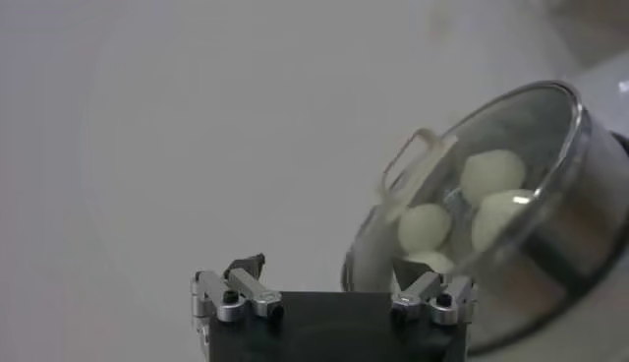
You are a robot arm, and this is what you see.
**Checking: how far is point (120, 228) from my camera right now (centimetres)? Answer in a sentence.**
Relative to the camera, point (120, 228) sits at a depth of 55.2 centimeters.

**camera to point (72, 32) distance pls
Give it in centimetres. Answer in a sentence.**
Seen from the camera, point (72, 32) lies at a depth of 56.4 centimeters.

**I want to know how far point (47, 90) is from the camera. Give it in centimetres. Answer in a sentence.**
The estimated depth of point (47, 90) from the camera is 54.9 centimeters.

**From where this photo was taken, how far away is point (41, 70) (centimetres)? Answer in a sentence.**
The depth of point (41, 70) is 54.9 centimeters.

**Can you tell how far point (74, 249) is from the camera (centimetres)? Answer in a sentence.**
Looking through the camera, point (74, 249) is about 53.4 centimeters away.

**distance from point (47, 90) to point (41, 70) (centimetres)? Answer in a sentence.**
distance from point (47, 90) to point (41, 70) is roughly 3.7 centimeters

